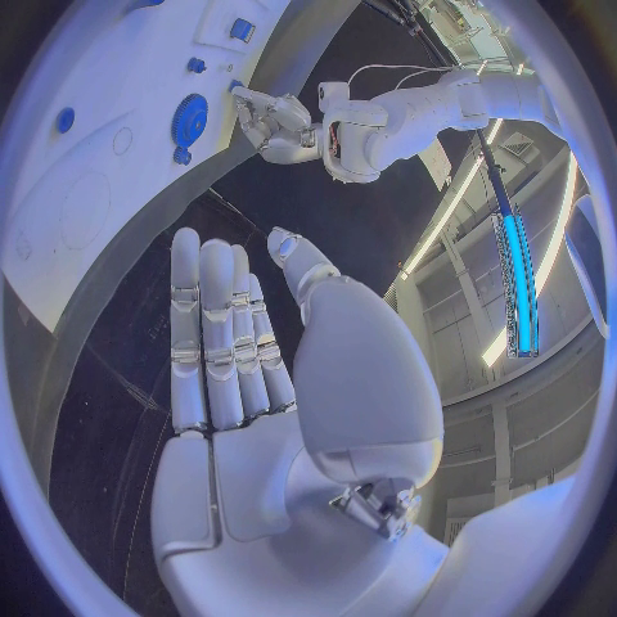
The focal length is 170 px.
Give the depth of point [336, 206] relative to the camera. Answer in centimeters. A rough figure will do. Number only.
90
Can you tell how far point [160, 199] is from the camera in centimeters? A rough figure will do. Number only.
18
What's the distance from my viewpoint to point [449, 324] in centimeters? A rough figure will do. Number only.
212
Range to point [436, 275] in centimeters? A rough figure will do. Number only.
234
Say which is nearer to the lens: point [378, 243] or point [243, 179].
point [243, 179]
